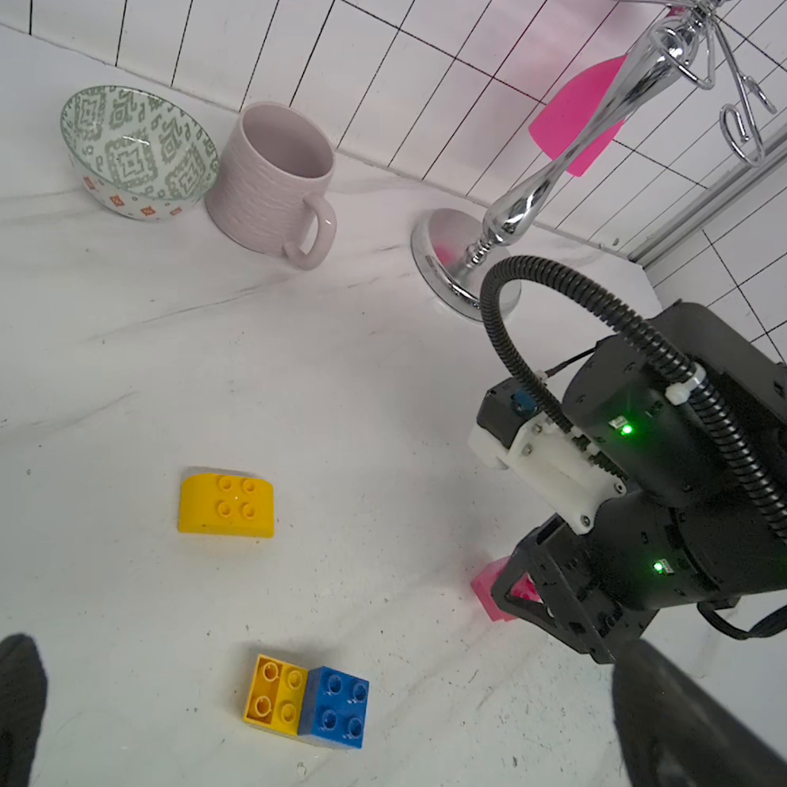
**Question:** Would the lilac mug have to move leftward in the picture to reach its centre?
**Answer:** no

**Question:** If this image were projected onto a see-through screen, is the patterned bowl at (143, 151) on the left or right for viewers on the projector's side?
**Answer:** left

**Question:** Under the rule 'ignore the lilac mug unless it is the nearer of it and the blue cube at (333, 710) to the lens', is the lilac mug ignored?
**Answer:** yes

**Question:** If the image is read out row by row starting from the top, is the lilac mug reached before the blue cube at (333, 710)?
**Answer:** yes

